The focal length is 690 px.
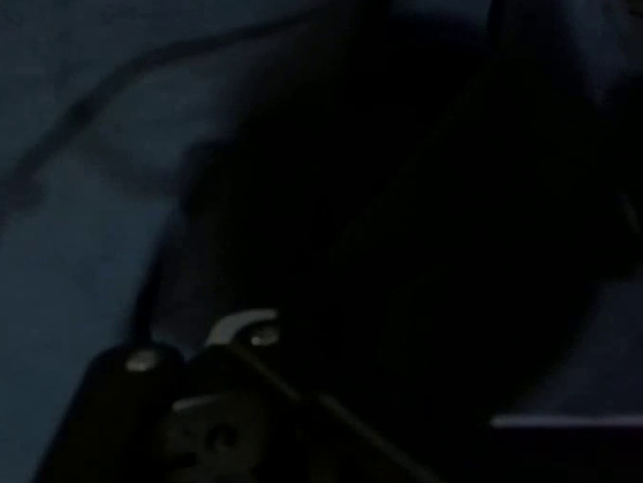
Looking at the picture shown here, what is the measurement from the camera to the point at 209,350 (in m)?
0.122

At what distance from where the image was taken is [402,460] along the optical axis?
82mm

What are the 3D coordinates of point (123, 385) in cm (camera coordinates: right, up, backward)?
(-2.9, -2.1, -10.7)

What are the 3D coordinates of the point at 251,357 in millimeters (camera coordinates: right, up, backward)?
(-11, -19, -114)

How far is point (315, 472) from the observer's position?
0.099m

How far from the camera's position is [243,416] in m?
0.116

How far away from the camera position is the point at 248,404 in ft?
0.371

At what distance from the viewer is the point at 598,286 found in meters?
0.205

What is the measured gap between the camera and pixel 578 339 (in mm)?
201

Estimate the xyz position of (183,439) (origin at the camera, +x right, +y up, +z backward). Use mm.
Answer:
(-21, -31, -113)

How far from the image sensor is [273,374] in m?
0.109

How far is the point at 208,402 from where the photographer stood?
4.52 inches
